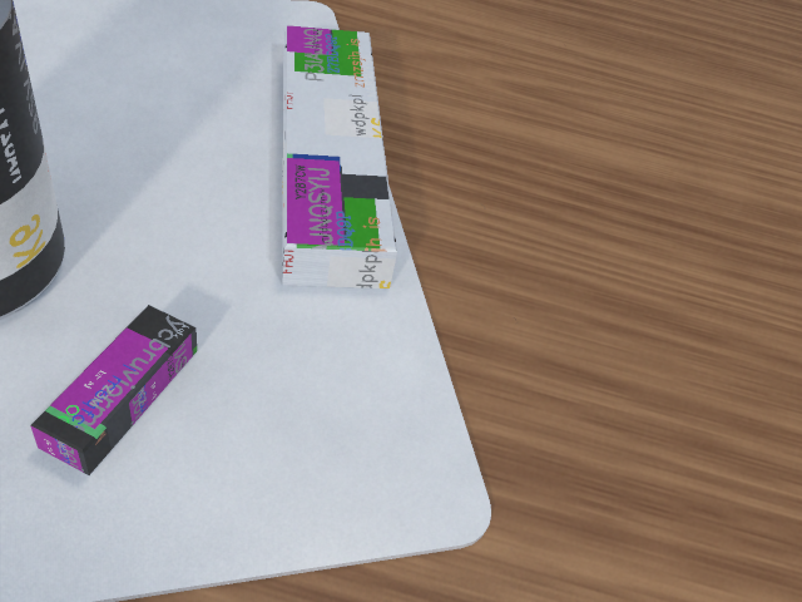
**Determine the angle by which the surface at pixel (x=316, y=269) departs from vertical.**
0°

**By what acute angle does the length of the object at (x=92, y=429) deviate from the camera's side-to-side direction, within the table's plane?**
65°

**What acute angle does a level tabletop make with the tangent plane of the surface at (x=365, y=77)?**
0°

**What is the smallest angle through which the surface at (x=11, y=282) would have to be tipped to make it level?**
90°

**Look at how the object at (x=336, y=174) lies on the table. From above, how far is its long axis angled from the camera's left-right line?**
85°

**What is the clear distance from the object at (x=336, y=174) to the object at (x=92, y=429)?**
1.8 inches

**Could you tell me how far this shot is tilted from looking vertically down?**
43°

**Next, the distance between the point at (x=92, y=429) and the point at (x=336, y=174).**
5.7 inches

